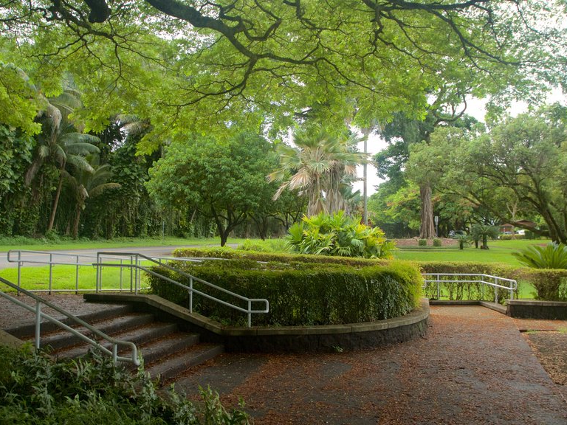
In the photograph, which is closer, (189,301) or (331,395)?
(331,395)

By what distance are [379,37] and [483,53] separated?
1.70 metres

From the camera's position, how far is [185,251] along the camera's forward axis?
49.9 ft

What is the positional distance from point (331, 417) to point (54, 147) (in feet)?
107

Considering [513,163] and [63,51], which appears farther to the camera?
[513,163]

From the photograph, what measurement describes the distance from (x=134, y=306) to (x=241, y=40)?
499cm

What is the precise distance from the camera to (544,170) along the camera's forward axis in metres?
21.7

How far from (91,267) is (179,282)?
10.7 m

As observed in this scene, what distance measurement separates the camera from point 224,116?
10535 millimetres

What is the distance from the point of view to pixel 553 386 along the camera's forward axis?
212 inches

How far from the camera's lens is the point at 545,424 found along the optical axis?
4237 millimetres

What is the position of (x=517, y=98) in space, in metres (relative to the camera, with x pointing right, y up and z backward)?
(4.16, 2.03, -8.40)

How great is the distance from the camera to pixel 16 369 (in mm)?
3900

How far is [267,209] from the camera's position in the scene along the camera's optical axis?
27001 millimetres

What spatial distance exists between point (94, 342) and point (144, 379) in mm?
833

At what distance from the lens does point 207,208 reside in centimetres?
2789

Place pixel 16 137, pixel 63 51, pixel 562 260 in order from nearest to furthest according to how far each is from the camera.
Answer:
pixel 63 51, pixel 562 260, pixel 16 137

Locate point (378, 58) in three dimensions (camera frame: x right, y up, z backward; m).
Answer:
(1.73, 2.81, -8.71)

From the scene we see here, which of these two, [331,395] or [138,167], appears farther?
[138,167]

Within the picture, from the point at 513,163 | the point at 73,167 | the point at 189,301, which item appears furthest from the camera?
the point at 73,167

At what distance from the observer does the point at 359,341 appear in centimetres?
737

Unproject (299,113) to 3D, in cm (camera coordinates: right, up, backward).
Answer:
(36, 221, -1078)

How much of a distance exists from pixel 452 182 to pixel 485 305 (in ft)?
39.4
